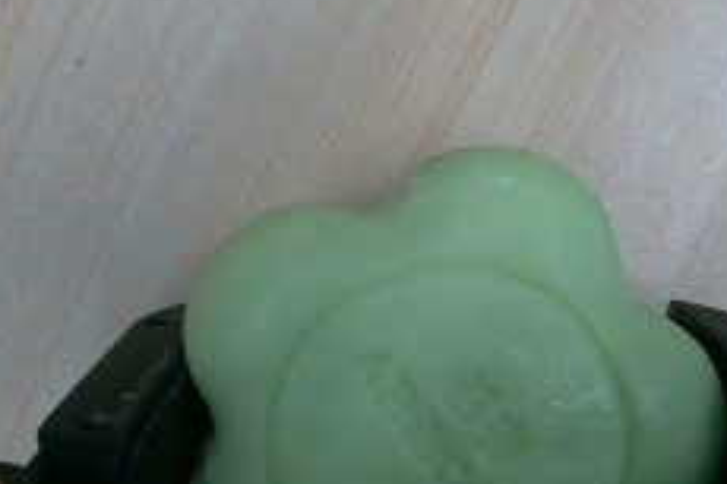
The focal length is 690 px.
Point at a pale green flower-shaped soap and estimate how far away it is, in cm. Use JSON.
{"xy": [469, 409], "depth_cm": 6.8}
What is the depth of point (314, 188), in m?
0.11
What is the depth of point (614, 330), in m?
0.07
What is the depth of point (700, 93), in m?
0.11
